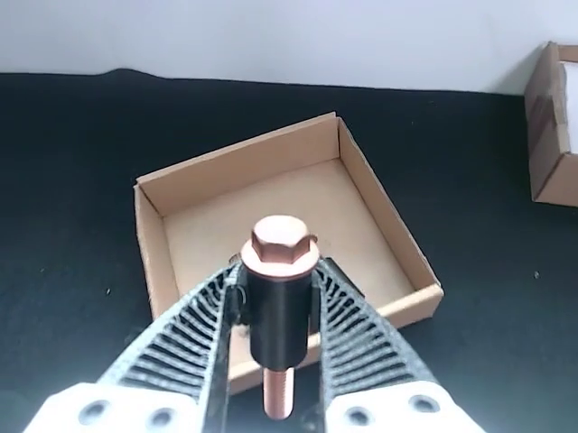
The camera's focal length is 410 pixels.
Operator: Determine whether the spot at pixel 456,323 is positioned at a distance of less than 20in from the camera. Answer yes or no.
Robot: Yes.
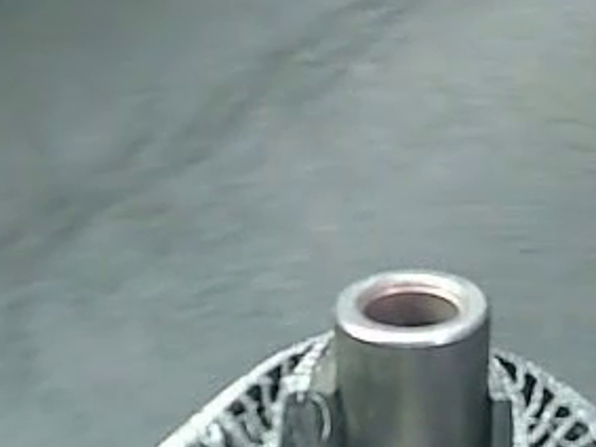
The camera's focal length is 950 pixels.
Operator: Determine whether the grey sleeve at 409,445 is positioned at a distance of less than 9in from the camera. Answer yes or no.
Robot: Yes.
